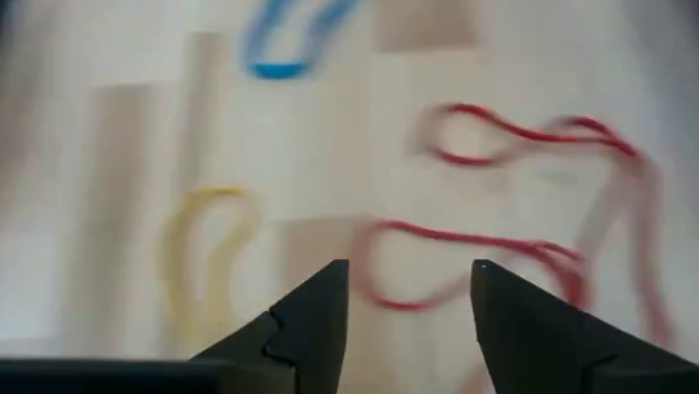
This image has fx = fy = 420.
Input: Now determine: pixel (557,293) or pixel (260,187), which is farther from the camera? Answer in a sentence.
Output: It's pixel (260,187).
Input: I'm trying to figure out how much farther back pixel (187,115) is than pixel (253,253). Any idea? Measure in cm. A rough figure will do. Tell me briefly.
Output: Just about 3 cm.
Input: If you measured straight from pixel (253,253) to pixel (130,105) with a ruler, what would you get? Measure in cm. A rough figure will do. Tell me briefly.
Output: About 10 cm.
